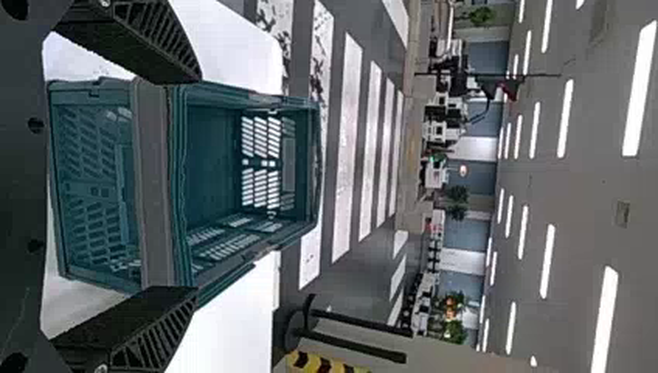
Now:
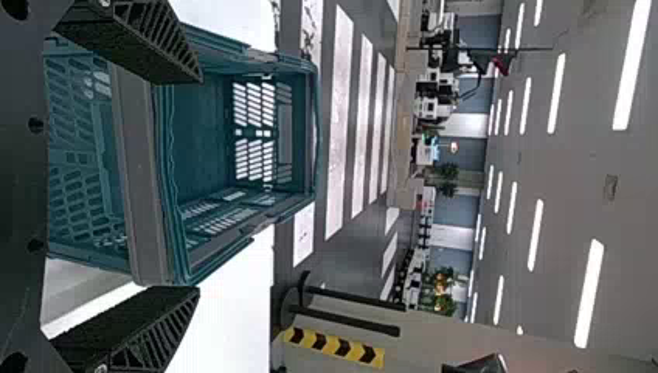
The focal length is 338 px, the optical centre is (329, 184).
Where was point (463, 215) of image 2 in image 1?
[474, 238]
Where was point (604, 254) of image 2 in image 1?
[619, 281]
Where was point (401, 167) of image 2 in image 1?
[409, 190]
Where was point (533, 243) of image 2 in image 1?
[545, 269]
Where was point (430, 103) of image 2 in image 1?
[439, 126]
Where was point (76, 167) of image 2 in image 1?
[98, 199]
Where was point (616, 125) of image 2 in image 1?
[626, 151]
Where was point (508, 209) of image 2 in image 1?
[519, 233]
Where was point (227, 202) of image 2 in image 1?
[232, 229]
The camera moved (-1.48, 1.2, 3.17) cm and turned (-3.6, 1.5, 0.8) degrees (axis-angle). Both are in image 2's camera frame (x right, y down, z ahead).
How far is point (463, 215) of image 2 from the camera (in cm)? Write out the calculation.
Same point in image 1: (474, 238)
Lens distortion: small
With the camera's turn undone = (474, 238) rotated by (3.6, -1.5, -0.8) degrees = (463, 214)
Disparity in y = 214 − 215 = -1 px, too small to triangulate
Estimated depth ≈ 1345.5 cm
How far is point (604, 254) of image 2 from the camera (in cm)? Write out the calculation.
Same point in image 1: (619, 281)
Lens distortion: small
With the camera's turn undone = (619, 281) rotated by (3.6, -1.5, -0.8) degrees = (601, 253)
Disparity in x = 601 − 604 = -3 px, too small to triangulate
Estimated depth ≈ 335.1 cm
